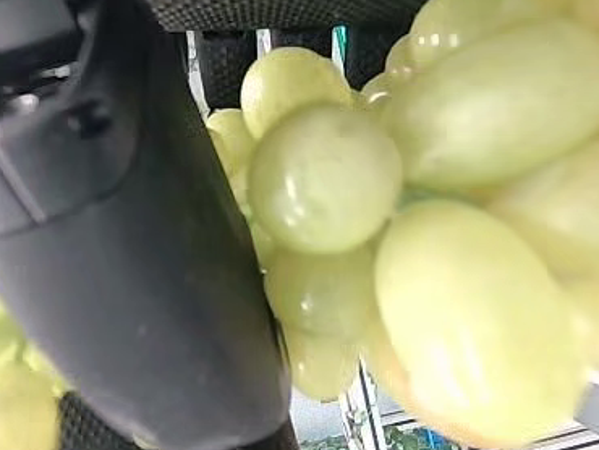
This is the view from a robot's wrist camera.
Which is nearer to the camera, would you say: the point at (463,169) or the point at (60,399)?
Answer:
the point at (463,169)
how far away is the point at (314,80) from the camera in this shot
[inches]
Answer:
~4.1 in
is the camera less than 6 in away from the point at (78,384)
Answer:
yes
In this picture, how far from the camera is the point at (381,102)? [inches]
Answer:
~3.6 in
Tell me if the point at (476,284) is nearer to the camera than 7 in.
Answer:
yes
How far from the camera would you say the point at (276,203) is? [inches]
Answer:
~3.0 in
